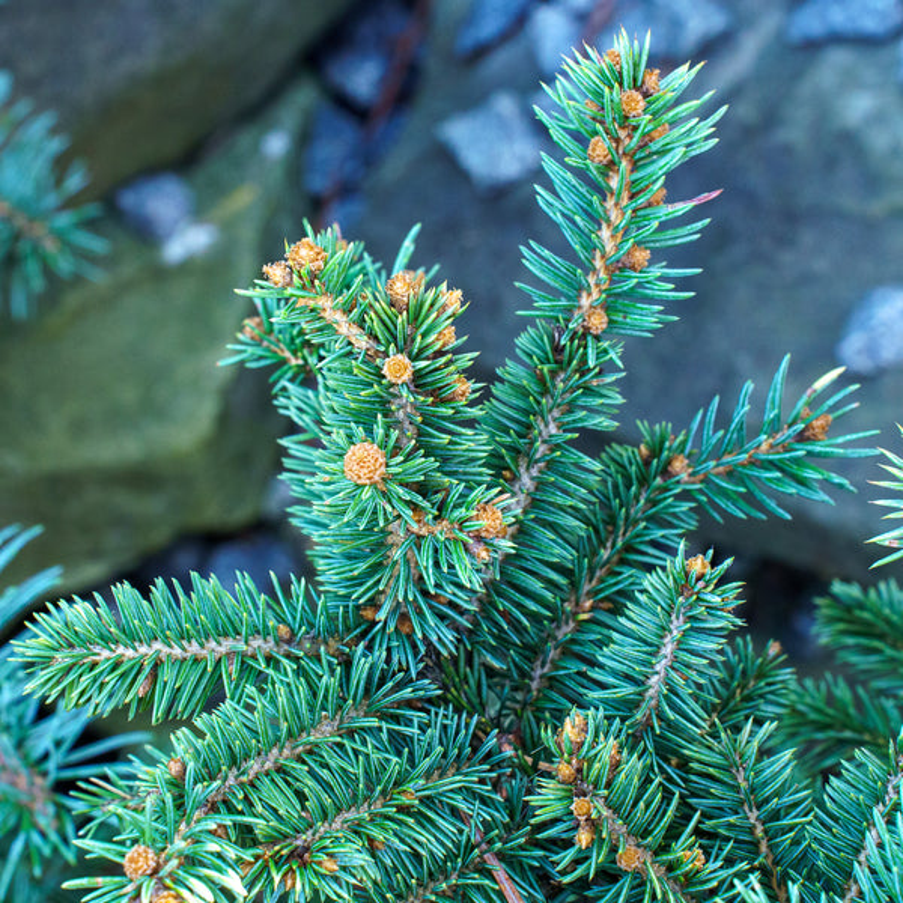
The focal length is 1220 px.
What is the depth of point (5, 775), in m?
0.376
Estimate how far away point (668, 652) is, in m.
0.317
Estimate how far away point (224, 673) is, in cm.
32.2
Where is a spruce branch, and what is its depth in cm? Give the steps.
Location: (169, 644)
Edge pixels: (24, 656), (328, 626)
Size in pixels = √((328 − 24)² + (656 − 626)²) = 305 px
Physical size ≈ 8.0 cm
Depth = focal length × physical size / size in pixels = 1220 × 8.0 / 305 = 32.0 cm
